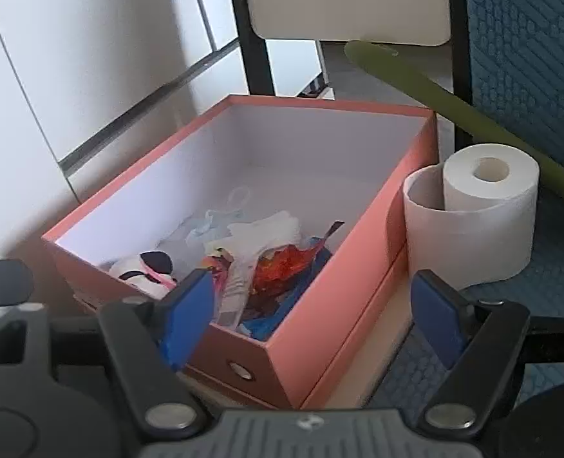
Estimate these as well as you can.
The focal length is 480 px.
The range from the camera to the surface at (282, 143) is 63.5 cm.
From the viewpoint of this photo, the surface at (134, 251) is 56.6 cm away.
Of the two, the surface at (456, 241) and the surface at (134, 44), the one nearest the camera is the surface at (456, 241).
